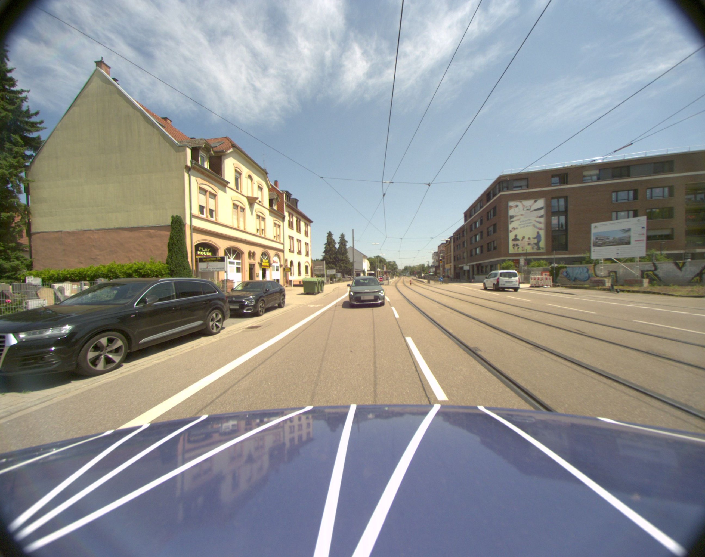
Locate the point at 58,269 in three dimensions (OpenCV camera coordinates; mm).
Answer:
(-21352, -856, 17910)

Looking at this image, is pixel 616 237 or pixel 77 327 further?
pixel 616 237

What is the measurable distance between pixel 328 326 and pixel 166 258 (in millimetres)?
14580

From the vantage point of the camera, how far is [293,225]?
35.9 metres

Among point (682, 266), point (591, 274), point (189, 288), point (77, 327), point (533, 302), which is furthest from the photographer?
point (591, 274)

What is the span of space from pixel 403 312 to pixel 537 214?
40498mm

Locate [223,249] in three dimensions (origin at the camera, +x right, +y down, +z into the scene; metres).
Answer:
(-10.61, -2.60, 20.09)

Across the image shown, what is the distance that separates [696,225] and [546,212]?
19.9 metres

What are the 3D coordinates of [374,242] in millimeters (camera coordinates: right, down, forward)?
(4588, -8648, 55240)

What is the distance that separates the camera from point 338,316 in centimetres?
1057

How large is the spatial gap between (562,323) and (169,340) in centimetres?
1079

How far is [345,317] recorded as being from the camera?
10.3 metres

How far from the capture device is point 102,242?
17.3 metres

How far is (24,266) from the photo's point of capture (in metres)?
17.8

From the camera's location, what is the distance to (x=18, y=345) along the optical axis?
11.8 feet

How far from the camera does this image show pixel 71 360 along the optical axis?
389cm

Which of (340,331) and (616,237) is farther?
(616,237)

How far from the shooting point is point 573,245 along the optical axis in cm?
3740

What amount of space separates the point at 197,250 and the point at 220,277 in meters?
2.80

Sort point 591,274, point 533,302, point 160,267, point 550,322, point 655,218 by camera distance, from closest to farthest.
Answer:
point 550,322
point 533,302
point 160,267
point 591,274
point 655,218

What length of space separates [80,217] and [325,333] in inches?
859

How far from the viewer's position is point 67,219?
17651 millimetres

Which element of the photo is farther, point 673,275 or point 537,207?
point 537,207
